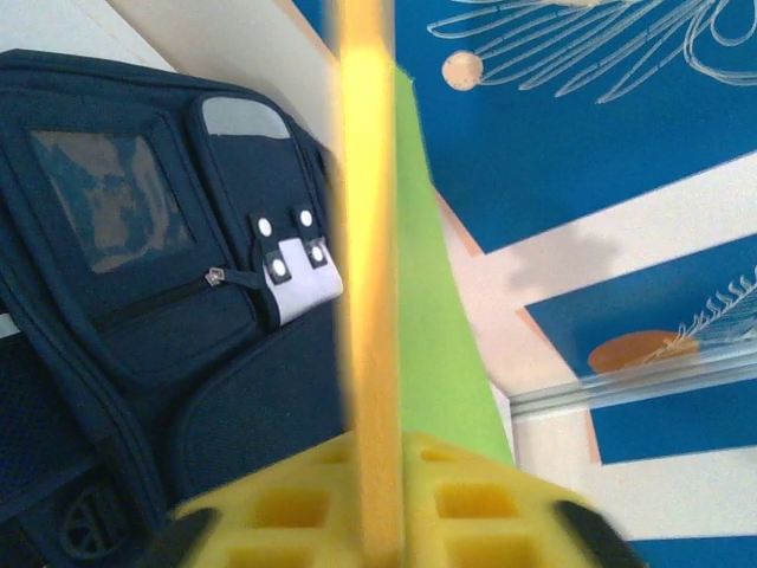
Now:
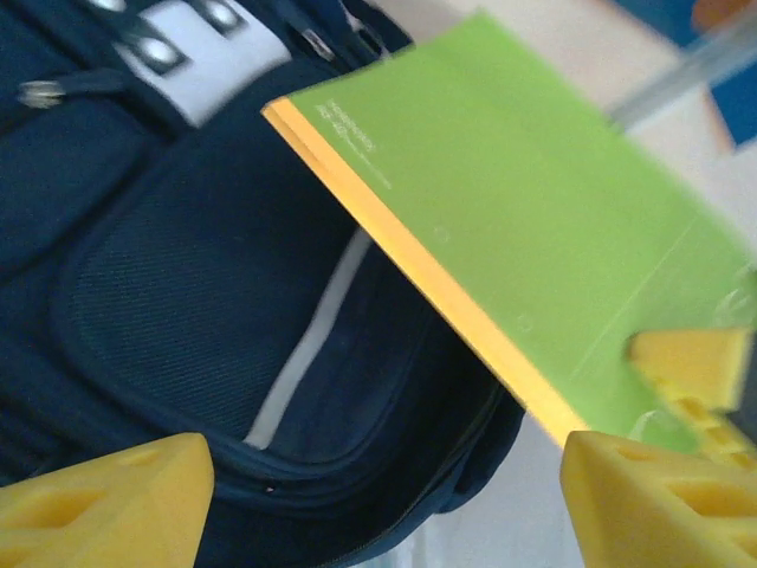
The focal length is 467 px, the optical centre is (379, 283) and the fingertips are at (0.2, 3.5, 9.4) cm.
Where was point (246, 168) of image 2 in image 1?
[303, 366]
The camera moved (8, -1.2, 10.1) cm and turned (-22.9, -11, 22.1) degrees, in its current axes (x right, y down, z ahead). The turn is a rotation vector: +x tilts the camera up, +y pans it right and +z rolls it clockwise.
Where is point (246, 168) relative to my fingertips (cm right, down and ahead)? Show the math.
Same point in image 1: (303, 366)
Lens distortion: small
Corrected for the turn = (303, 366) rotated by (22.9, 11, -22.1) degrees = (393, 186)
Parallax in x = 393 - 246 = 147 px
Pixels from centre = 393 - 379 = 14 px
Depth = (focal length * move right - pixels from centre * move ahead) / parallax = (467 * 8 - 14 * 10.1) / 147 = (3736 - 141.4) / 147 = 3594.6 / 147 = 24.5 cm
Right of the camera = (x - centre x) * depth / focal length = (246 - 379) * 24.5 / 467 = -7.0 cm
Down from the camera = (y - centre y) * depth / focal length = (168 - 283) * 24.5 / 467 = -6.0 cm
Offset = (right, down, depth) - fingertips = (-7.0, -6.0, 24.5) - (0.2, 3.5, 9.4) = (-7.2, -9.5, 15.1) cm
Would the fingertips close on that exact spot? no
